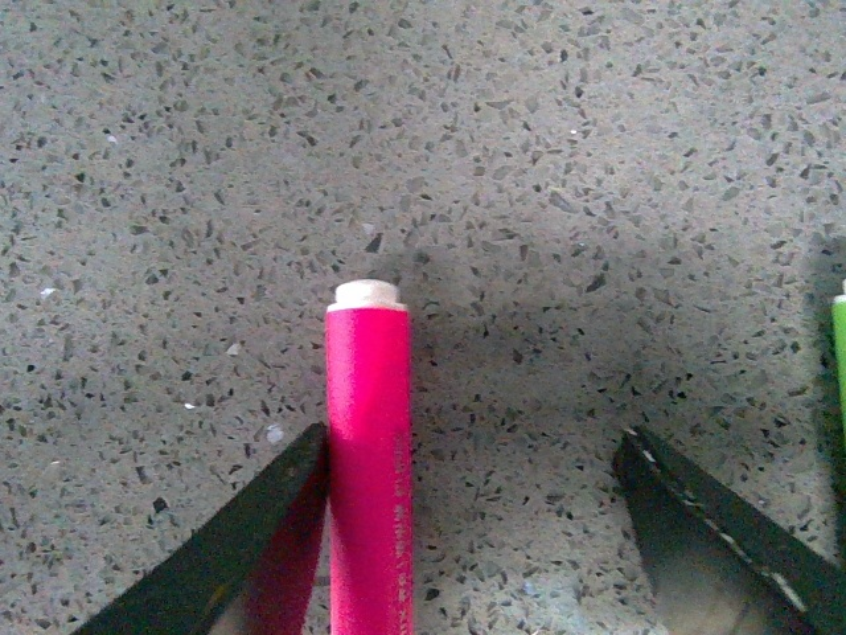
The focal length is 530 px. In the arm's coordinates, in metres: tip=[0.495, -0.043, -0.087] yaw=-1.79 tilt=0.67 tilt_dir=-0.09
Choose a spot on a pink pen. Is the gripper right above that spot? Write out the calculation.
Pink pen: pixel (368, 463)
Going straight down, the gripper lands at: (465, 440)
Error right in the picture ~ -0.017 m
Error up in the picture ~ -0.003 m
Picture right, in the arm's axes = (cos(yaw), sin(yaw)) = (cos(-1.79), sin(-1.79)) = (-0.217, -0.976)
Picture up, in the arm's axes = (-sin(yaw), cos(yaw)) = (0.976, -0.217)
Move = error right * picture right + error up * picture up = -0.017 * (-0.217, -0.976) + (-0.003) * (0.976, -0.217) = (0.001, 0.017) m
Target = tip + move = (0.495, -0.043) + (0.001, 0.017) = (0.496, -0.026) m
Distance to move = sqrt(0.001**2 + 0.017**2) = 0.017 m
Lined up (within 0.02 m)? 0.017 < 0.02, so yes
